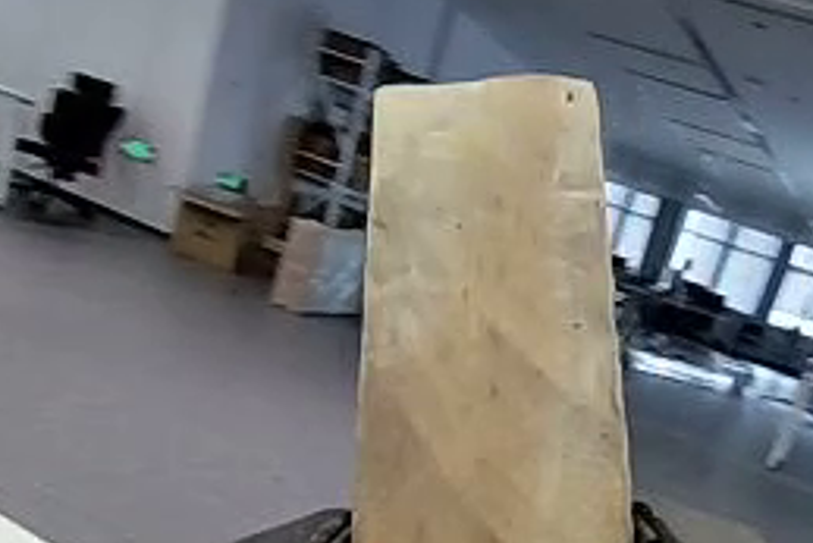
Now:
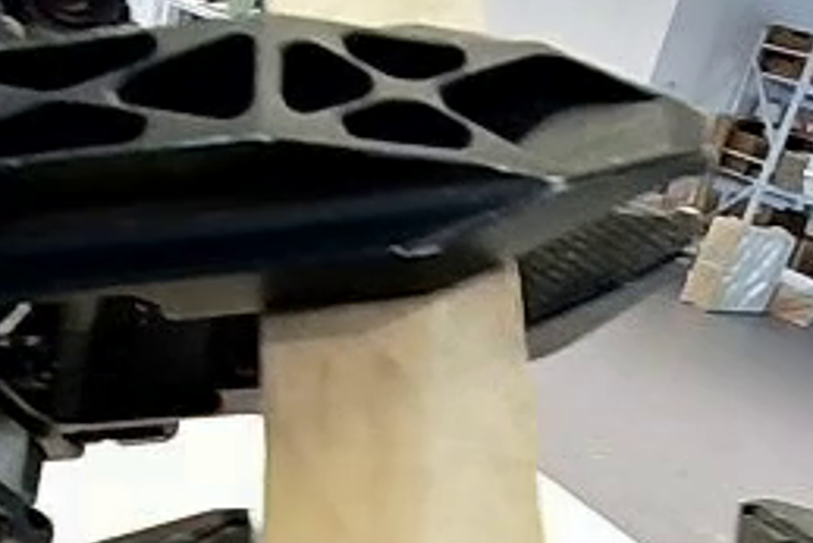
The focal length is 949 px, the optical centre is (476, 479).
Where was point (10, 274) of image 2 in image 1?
out of view
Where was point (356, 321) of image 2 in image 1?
out of view
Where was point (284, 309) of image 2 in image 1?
out of view
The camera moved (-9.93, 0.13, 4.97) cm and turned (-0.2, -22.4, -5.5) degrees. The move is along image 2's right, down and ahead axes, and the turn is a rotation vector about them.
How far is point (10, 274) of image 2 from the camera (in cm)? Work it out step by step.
Same point in image 1: out of view, so can't triangulate
Depth by eye: about 9.3 cm
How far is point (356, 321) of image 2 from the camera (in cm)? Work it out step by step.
Same point in image 1: out of view, so can't triangulate
Depth by eye: about 10.2 cm
